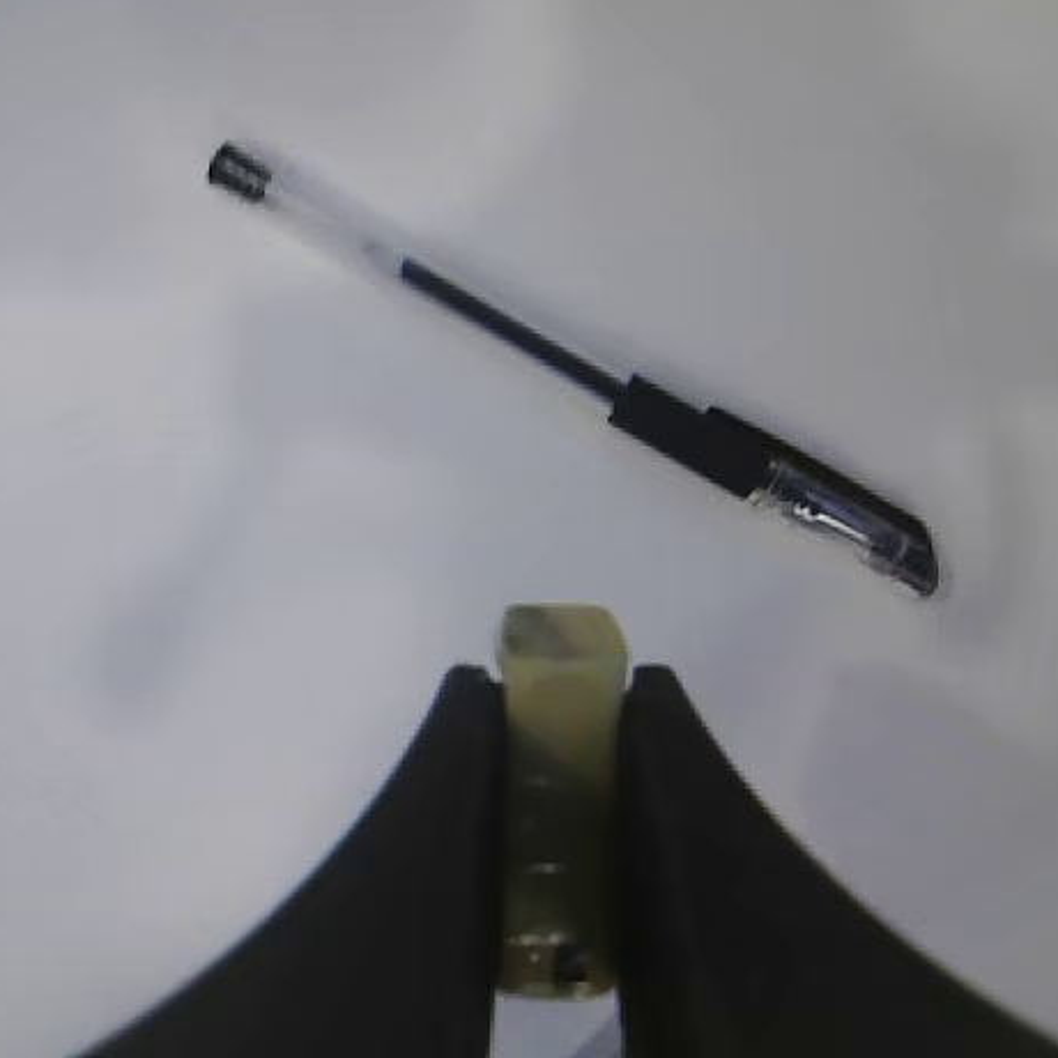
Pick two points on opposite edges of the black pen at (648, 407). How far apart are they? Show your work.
Actual span ≈ 15.1 cm
Edges: (211, 165), (938, 568)
Apparent span = √((938 − 211)² + (568 − 165)²) = 831 px
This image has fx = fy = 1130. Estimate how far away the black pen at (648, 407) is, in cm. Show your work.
Distance from the camera = focal length × actual span ÷ apparent span = 1130 × 15.1 ÷ 831 = 20.5 cm
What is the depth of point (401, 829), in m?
0.085
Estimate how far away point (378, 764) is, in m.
0.209
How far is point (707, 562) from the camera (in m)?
0.212
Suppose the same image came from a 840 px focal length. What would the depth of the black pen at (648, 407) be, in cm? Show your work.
Distance from the camera = focal length × actual span ÷ apparent span = 840 × 15.1 ÷ 831 = 15.3 cm
